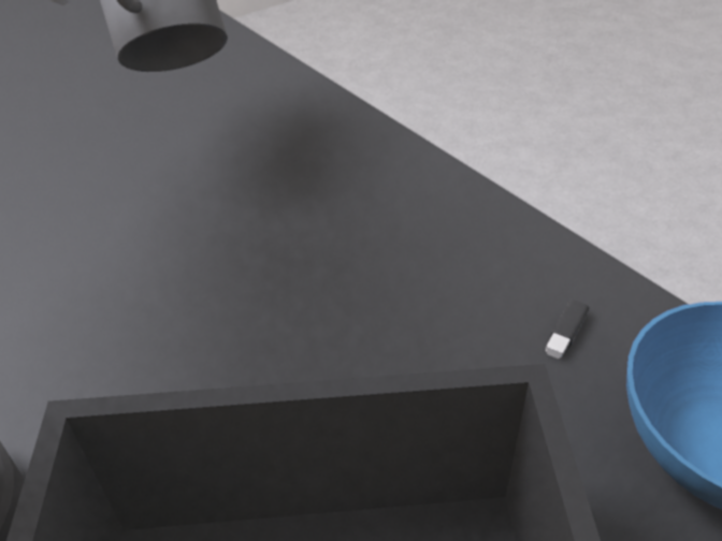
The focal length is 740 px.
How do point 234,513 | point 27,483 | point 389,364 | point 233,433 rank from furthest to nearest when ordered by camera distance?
point 389,364 → point 234,513 → point 233,433 → point 27,483

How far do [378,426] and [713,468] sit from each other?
23.5 centimetres

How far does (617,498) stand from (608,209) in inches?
60.15

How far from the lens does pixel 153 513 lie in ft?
1.476

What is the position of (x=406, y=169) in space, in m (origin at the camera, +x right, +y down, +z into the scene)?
(0.045, -0.100, 0.732)

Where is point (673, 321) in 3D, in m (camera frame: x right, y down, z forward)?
(0.214, 0.035, 0.500)

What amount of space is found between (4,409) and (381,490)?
27.9cm

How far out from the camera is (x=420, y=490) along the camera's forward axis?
0.454 metres

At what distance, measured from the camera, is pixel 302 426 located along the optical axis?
1.312 feet

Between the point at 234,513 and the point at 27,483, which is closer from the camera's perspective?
the point at 27,483

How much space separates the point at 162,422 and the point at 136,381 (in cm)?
17.1

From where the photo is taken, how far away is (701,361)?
51.6 cm

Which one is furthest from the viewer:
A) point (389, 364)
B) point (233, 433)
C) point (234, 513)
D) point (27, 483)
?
point (389, 364)

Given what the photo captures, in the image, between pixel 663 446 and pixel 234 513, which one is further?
pixel 234 513

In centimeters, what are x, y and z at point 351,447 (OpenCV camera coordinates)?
(-0.5, 9.9, 41.7)

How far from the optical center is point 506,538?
447 millimetres

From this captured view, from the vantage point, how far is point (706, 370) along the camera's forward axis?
51.7 cm

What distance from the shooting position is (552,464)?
0.351 meters

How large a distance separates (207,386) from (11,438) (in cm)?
13.4

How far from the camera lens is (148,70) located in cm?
65.4

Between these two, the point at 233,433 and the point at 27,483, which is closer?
the point at 27,483

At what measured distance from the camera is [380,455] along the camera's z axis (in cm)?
42.5

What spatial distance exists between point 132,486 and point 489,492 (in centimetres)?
21.3
